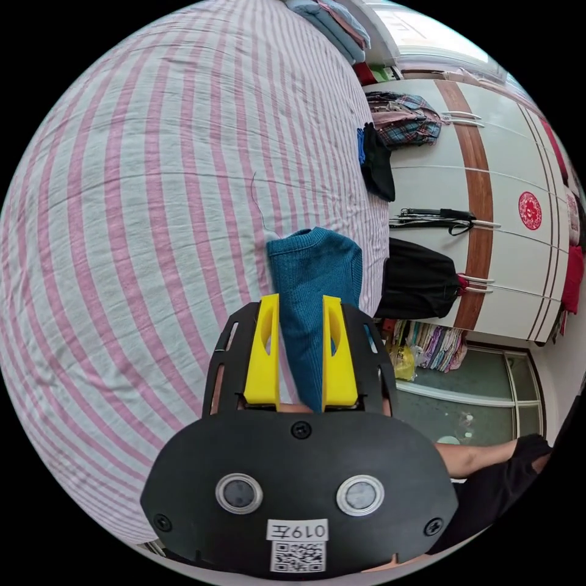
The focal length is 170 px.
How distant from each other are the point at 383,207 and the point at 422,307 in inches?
34.40

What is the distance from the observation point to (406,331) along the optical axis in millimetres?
1441

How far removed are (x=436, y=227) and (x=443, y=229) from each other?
5.2 cm

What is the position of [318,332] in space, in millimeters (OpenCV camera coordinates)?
(29, 47, 220)

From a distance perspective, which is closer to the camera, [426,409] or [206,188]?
[206,188]

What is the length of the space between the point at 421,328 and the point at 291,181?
165.5 centimetres

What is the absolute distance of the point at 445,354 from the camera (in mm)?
1219

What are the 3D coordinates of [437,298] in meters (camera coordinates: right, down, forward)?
(1.014, 0.016, 0.990)

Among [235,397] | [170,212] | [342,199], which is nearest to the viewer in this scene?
[235,397]

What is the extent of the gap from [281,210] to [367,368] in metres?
0.182

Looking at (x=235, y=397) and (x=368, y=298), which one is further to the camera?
(x=368, y=298)

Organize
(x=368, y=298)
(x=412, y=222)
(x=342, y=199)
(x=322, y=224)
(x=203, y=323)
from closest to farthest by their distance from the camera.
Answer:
(x=203, y=323), (x=322, y=224), (x=342, y=199), (x=368, y=298), (x=412, y=222)

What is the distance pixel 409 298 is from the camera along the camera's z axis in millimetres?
1096

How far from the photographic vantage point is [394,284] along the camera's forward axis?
115.1 centimetres

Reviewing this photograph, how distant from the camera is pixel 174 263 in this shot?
10.5 cm

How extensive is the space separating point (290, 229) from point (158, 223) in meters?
0.147

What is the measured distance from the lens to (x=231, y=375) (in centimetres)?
6.9

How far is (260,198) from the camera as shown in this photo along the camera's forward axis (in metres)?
0.159

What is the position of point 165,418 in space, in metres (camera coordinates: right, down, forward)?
(-0.117, 0.109, 0.102)

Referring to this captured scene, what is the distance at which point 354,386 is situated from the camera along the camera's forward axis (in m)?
0.064

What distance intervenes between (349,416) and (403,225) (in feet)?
4.495

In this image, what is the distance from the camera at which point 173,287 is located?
4.23 inches

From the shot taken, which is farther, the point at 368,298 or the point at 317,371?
the point at 368,298
